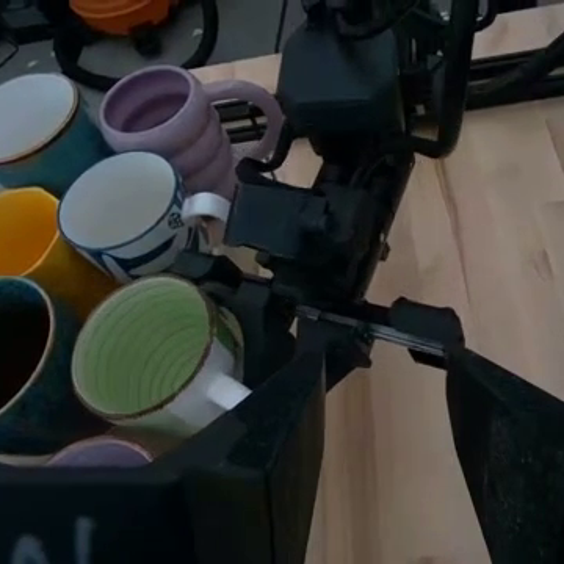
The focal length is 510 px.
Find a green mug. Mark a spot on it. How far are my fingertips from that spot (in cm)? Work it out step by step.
Where the fingertips would meet: at (394, 375), depth ≈ 11.0 cm
Green mug: at (159, 350), depth ≈ 28.5 cm
Ahead = object depth - fingertip depth = 28.5 - 11.0 = 17.5 cm
Right of the fingertips ≈ -11.6 cm
Down from the fingertips ≈ 1.7 cm
Straight-line distance = √(ahead² + right² + down²) = √(17.5² + (-11.6)² + 1.7²) = 21.1 cm
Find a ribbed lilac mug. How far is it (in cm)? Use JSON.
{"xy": [165, 93], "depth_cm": 40.0}
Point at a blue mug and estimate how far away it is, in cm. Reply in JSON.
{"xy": [28, 143], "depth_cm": 35.6}
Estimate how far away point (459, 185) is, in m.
0.616
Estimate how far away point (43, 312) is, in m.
0.324
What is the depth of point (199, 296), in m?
0.284
